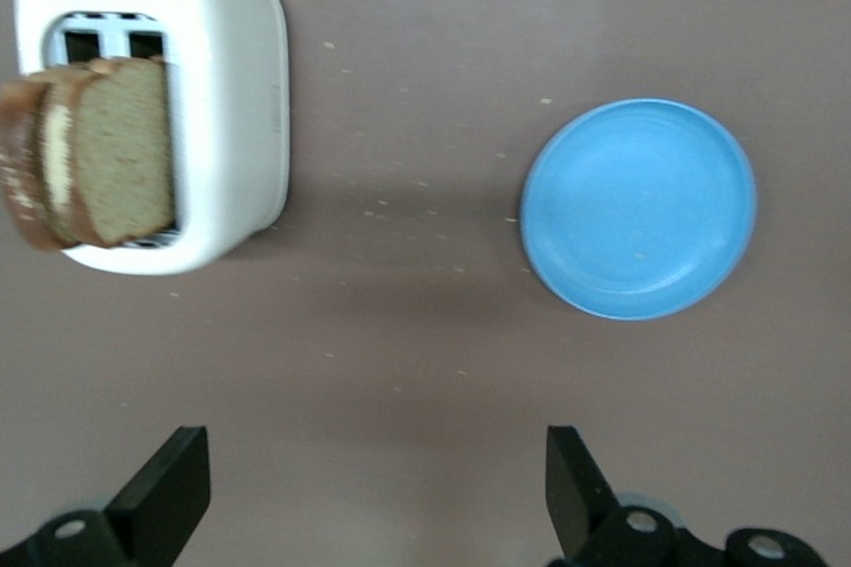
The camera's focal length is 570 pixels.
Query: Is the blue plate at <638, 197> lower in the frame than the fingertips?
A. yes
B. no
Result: B
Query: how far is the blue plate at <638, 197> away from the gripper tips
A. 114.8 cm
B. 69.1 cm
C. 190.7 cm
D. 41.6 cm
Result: D
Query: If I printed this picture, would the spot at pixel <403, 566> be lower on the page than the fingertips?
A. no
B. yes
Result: B
